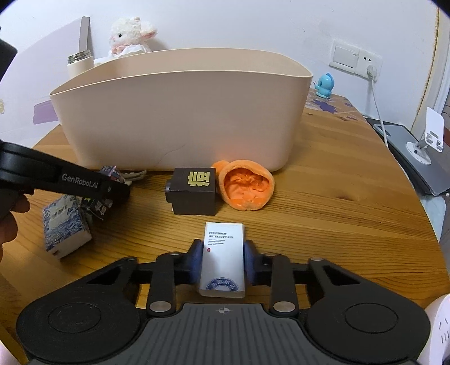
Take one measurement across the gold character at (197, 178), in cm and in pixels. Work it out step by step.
Actual size: about 2.0 cm
Edges: (187, 178), (209, 178)
Apparent size = 209 - 187 = 22 px
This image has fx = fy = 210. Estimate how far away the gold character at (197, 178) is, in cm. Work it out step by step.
Depth = focal length * actual size / apparent size = 210 * 2.0 / 22 = 19.1 cm
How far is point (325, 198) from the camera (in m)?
0.216
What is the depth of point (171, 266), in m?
0.084
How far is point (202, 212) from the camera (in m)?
0.195
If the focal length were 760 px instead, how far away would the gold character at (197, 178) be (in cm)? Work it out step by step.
Depth = focal length * actual size / apparent size = 760 * 2.0 / 22 = 69.1 cm
